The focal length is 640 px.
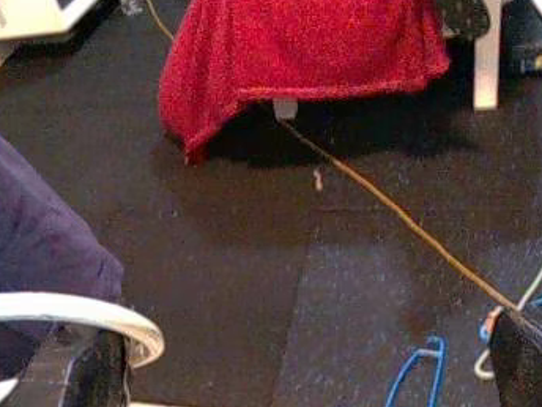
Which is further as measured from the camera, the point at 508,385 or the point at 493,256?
the point at 493,256

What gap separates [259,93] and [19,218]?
874 millimetres

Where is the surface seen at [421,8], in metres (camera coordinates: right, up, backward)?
(0.244, 0.315, -1.067)

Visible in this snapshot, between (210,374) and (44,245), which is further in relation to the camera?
(210,374)

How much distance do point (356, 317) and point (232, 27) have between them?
1.831 ft

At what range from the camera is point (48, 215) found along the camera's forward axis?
0.36 meters

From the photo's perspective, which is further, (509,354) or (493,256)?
(493,256)

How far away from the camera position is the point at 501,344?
4.02 inches

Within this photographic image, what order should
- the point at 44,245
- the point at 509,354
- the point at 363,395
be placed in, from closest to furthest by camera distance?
the point at 509,354 → the point at 44,245 → the point at 363,395

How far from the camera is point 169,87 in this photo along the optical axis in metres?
1.33

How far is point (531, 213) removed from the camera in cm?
109.7

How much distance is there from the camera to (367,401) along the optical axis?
2.990 feet

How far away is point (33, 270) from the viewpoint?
354mm

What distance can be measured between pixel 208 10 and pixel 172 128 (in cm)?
27.6

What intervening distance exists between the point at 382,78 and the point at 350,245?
0.977ft

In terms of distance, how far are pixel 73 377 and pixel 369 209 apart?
1130 mm

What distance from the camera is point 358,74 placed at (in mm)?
1143

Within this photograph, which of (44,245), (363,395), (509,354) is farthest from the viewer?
(363,395)

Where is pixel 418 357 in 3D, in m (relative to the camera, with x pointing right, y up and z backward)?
(0.219, -0.230, -0.941)

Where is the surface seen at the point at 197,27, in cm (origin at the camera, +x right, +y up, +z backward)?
(-14.1, 33.5, -123.7)

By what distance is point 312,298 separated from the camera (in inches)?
41.81

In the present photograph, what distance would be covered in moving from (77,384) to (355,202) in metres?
1.15

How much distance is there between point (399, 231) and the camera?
1133 mm
